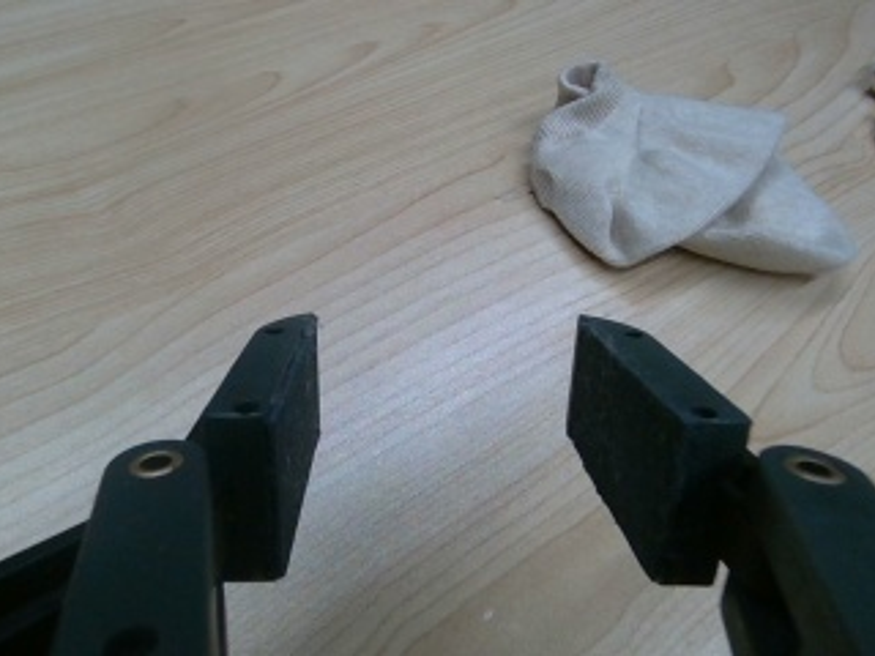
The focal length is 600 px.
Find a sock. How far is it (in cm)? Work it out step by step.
Position in the image: (660, 173)
Opposite edges: (533, 142), (846, 233)
Apparent size = sqrt((846 - 533)^2 + (233 - 142)^2) = 326 px
Actual size ≈ 11.0 cm
Distance = focal length * actual size / apparent size = 600 * 11.0 / 326 = 20.2 cm
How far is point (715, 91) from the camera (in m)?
0.26
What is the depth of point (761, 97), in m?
0.26
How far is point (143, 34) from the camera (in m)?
0.27
